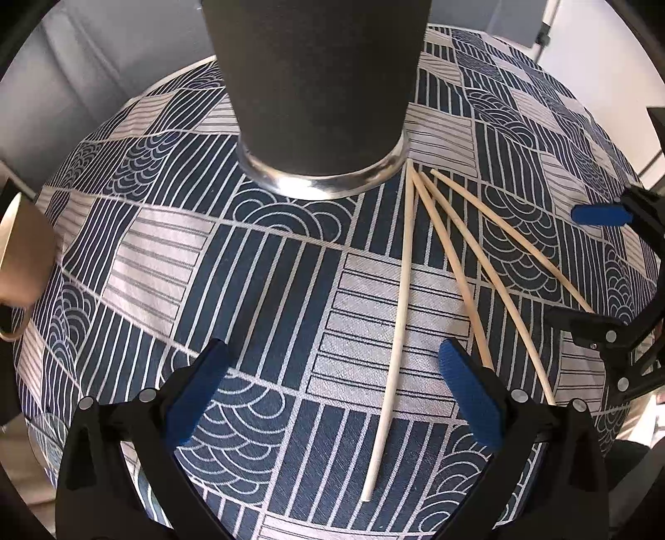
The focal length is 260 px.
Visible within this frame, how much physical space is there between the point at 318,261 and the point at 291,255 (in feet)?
0.047

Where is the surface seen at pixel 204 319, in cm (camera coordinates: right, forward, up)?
(-6.6, 12.0, -2.5)

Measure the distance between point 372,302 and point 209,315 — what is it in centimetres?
8.3

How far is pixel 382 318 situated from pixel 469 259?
0.061 meters

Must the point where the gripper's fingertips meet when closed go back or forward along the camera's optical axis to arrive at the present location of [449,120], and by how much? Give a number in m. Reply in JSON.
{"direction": "forward", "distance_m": 0.041}

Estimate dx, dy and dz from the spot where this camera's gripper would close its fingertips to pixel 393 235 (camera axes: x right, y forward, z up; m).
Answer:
(0.034, 0.005, 0.054)

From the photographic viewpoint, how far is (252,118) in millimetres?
106

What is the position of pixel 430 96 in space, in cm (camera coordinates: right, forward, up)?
(9.2, 18.4, 16.2)

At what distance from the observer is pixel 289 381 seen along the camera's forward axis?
0.110m

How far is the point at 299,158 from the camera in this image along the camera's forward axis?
0.124 meters

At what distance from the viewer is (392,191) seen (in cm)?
14.5

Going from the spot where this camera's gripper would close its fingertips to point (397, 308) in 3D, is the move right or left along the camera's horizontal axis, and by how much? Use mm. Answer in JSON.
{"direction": "right", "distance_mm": 32}

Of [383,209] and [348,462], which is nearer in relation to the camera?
[348,462]

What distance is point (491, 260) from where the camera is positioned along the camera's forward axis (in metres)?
0.130

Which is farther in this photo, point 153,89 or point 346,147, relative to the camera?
point 153,89

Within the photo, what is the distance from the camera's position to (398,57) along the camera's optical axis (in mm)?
77

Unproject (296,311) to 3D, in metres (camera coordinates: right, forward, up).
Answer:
(-0.017, 0.122, -0.020)

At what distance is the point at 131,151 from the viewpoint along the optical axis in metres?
0.169

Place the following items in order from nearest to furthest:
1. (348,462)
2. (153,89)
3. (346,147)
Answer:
(348,462) → (346,147) → (153,89)

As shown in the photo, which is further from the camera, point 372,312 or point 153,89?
point 153,89

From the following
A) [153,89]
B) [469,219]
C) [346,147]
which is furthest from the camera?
[153,89]

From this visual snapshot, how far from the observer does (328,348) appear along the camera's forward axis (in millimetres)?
116

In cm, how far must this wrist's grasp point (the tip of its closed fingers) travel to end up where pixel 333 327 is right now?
1.4

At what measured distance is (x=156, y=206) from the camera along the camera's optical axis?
145mm

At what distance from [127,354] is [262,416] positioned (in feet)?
0.301

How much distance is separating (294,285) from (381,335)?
49 mm

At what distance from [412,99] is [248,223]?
0.176 m
